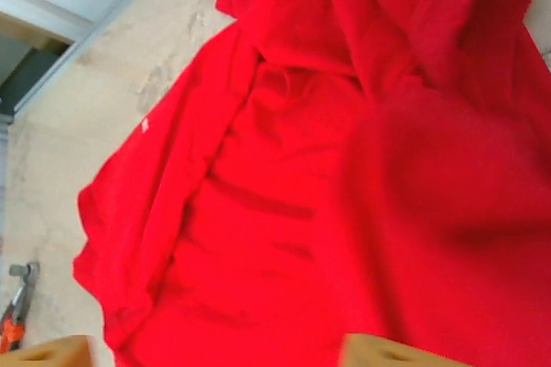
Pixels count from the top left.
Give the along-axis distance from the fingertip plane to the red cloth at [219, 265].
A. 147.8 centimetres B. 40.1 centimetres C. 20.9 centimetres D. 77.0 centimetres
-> C. 20.9 centimetres
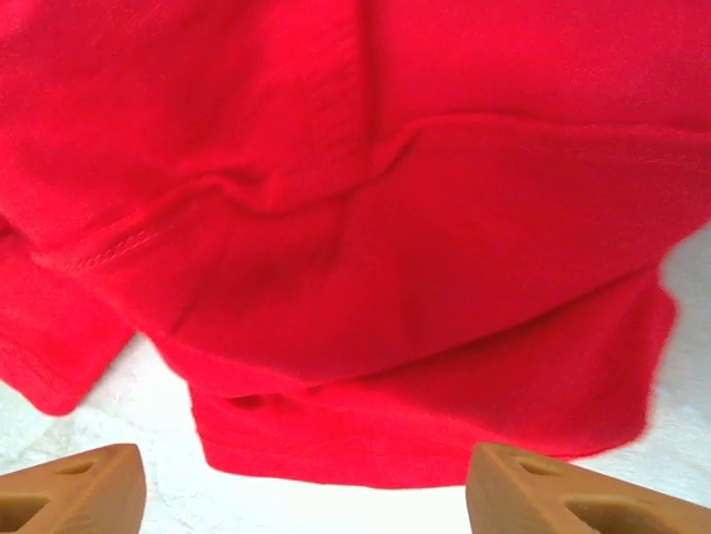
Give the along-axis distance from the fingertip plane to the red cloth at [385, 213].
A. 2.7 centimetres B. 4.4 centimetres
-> B. 4.4 centimetres
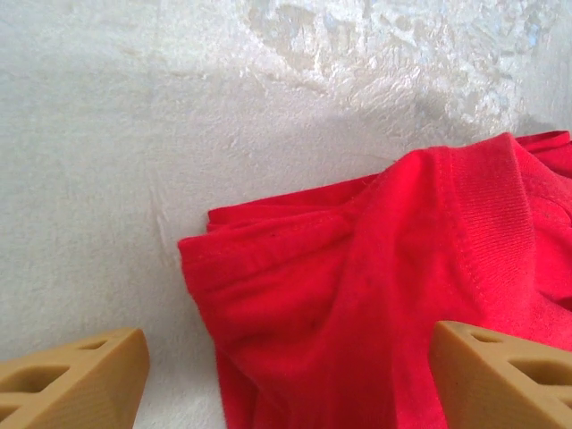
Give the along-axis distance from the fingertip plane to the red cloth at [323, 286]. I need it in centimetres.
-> 1.1 centimetres
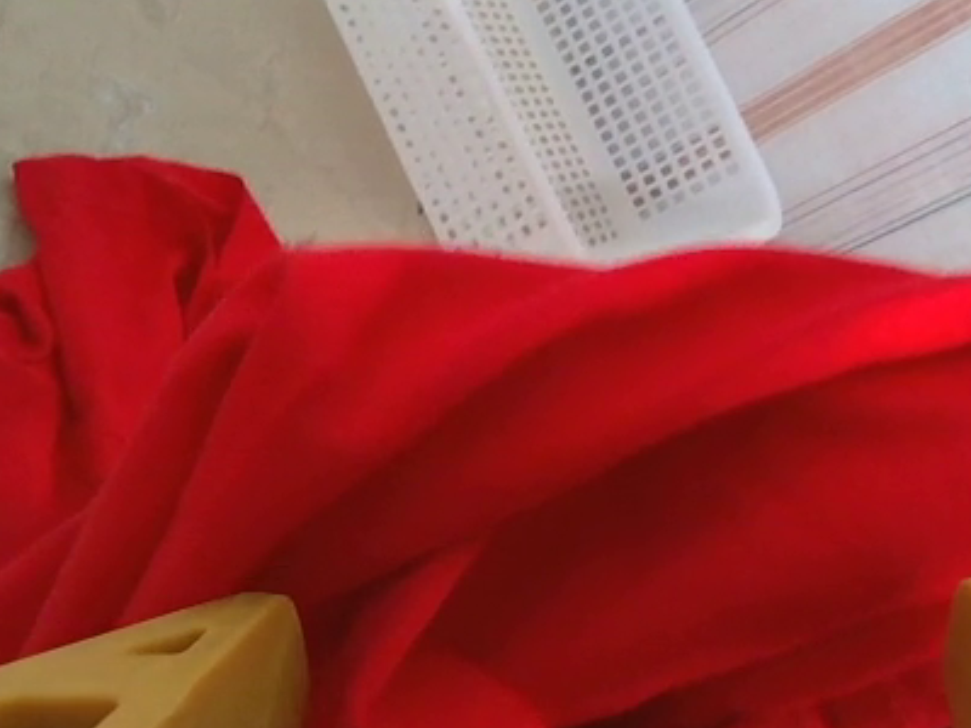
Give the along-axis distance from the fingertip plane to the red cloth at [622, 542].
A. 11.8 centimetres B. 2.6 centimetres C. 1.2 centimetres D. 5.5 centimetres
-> C. 1.2 centimetres
